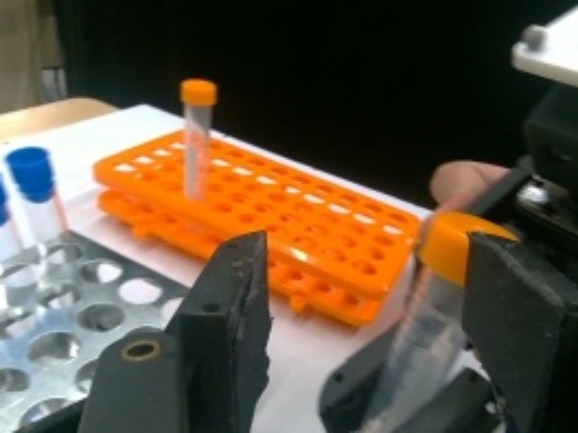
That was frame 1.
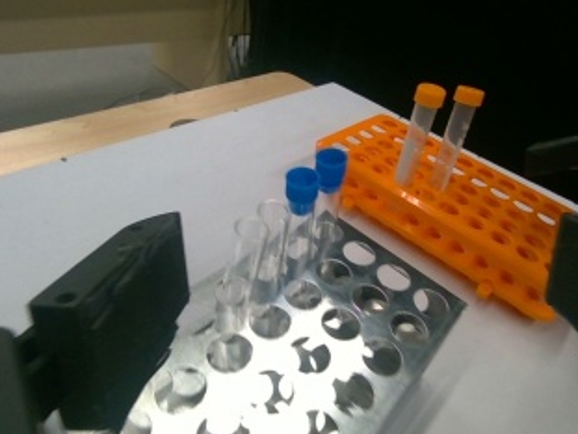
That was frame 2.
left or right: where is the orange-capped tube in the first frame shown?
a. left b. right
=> a
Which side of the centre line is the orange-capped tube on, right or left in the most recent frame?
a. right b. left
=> a
